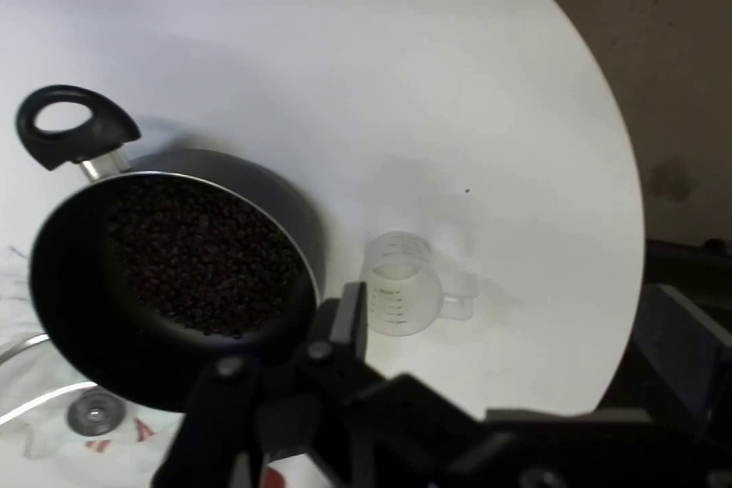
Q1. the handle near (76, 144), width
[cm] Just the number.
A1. 7.3

